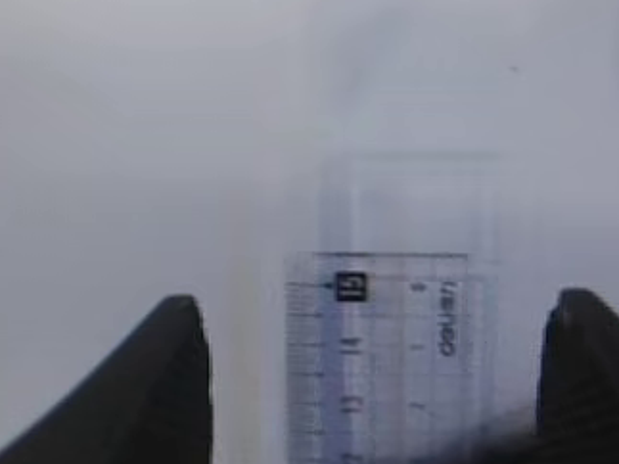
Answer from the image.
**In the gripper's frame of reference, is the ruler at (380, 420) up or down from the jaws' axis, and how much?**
down 4.2 centimetres

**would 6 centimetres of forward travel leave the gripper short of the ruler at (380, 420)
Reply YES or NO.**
NO

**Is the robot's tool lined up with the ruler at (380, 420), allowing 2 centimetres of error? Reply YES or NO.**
NO

